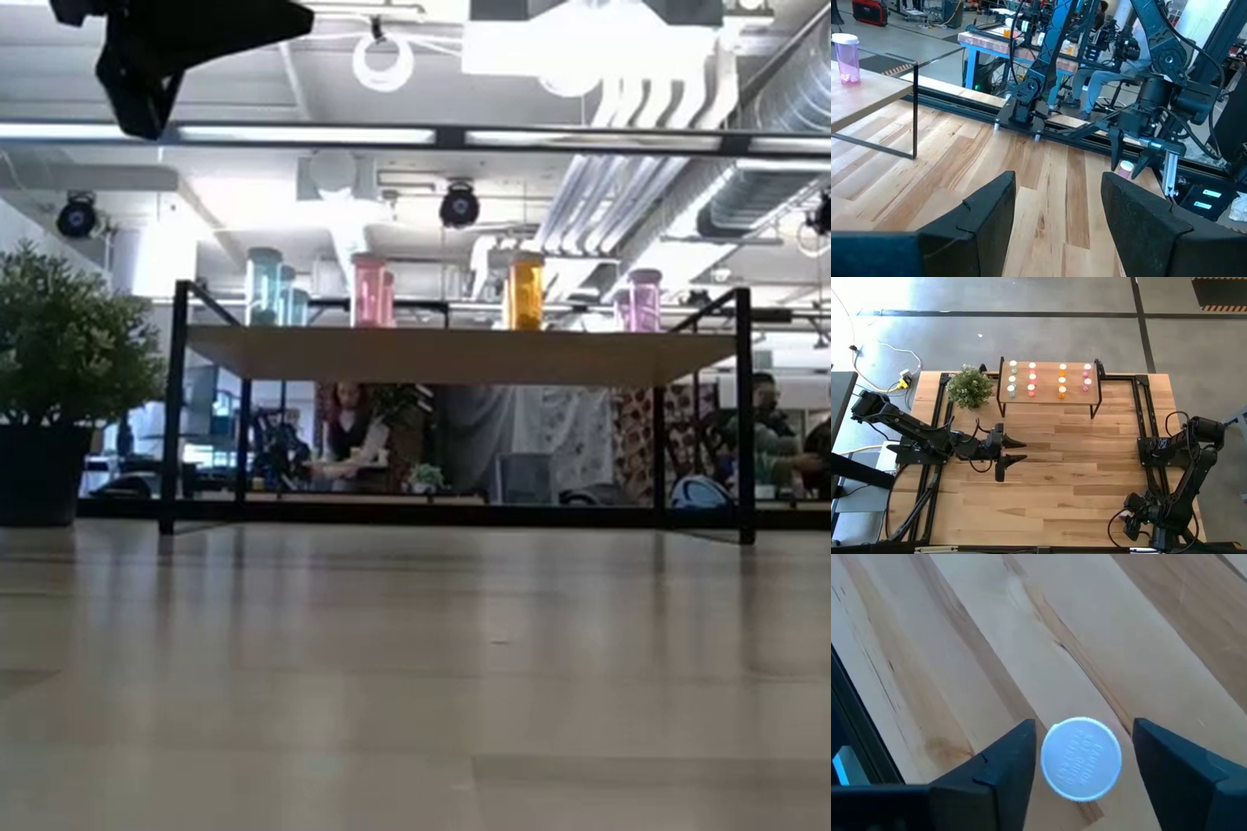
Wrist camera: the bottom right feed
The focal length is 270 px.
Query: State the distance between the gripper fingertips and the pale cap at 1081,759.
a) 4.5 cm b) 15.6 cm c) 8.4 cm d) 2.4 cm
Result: d
